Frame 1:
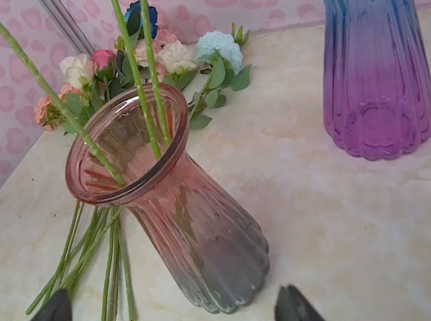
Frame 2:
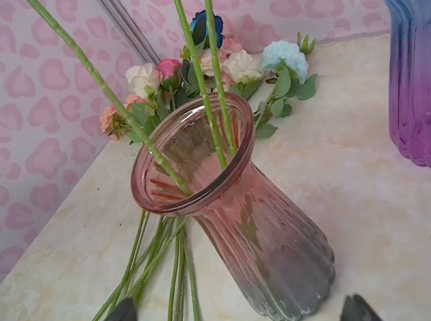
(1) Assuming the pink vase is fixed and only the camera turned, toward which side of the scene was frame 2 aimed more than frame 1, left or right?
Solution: left
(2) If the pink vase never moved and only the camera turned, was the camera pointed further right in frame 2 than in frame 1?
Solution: no
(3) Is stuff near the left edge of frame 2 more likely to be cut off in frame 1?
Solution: yes
